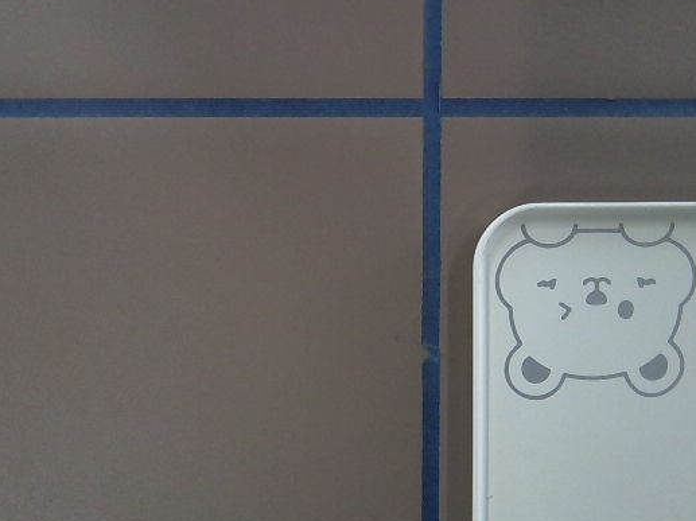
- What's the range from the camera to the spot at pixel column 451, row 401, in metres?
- 0.352m or so.
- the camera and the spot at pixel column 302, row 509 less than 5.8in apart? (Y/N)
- N
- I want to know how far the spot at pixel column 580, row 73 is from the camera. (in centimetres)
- Looks like 34.3cm.
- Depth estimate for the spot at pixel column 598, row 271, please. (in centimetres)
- I'd say 34.9cm.
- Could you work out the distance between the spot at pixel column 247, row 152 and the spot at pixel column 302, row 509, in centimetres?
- About 20.2cm apart.
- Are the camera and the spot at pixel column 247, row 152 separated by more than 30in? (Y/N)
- N
